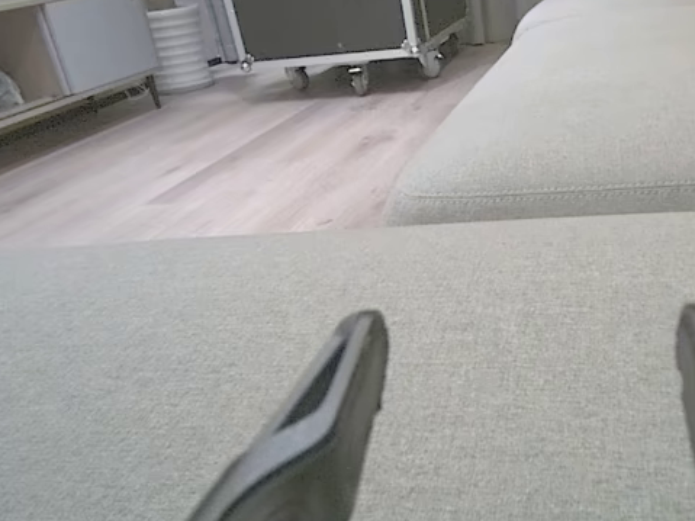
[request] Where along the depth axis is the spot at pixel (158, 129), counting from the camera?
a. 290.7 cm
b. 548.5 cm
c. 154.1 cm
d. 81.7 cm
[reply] a. 290.7 cm
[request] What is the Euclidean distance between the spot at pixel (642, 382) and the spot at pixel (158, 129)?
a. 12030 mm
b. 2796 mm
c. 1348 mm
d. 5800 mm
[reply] b. 2796 mm
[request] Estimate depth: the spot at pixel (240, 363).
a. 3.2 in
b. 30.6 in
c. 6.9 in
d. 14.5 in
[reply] d. 14.5 in
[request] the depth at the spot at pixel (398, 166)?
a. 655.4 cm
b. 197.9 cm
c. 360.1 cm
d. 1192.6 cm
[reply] b. 197.9 cm
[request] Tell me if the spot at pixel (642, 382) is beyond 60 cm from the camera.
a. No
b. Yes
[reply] a. No
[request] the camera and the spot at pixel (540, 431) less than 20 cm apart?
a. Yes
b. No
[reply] b. No
